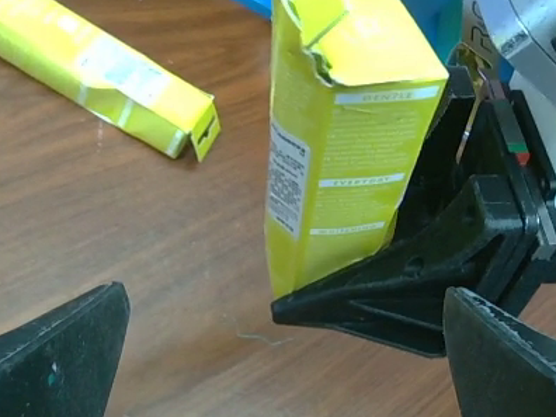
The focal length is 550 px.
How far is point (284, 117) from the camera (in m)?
0.155
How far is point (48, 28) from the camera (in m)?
0.346
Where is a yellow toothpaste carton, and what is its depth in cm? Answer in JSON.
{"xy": [10, 17], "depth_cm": 33.6}
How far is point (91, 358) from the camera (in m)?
0.124
